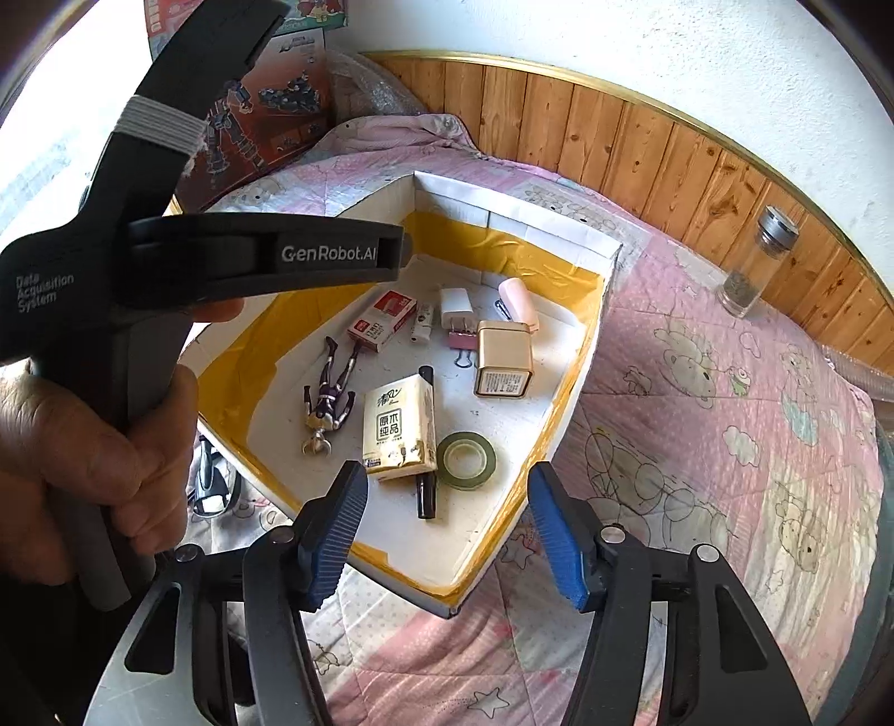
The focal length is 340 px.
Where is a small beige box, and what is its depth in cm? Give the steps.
Pixel: (504, 344)
Endpoints: (503, 397), (506, 321)
Size in pixels = sqrt((506 - 503)^2 + (397 - 321)^2) = 76 px
Real size ≈ 6.5 cm
Depth = focal length * real size / size in pixels = 340 * 6.5 / 76 = 29.1 cm
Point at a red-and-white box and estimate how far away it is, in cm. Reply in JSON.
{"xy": [386, 316], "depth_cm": 33.6}
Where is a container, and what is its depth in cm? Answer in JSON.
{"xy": [737, 296], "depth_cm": 37.9}
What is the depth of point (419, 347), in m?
0.334
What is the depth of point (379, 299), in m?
0.348
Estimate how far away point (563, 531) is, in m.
0.084
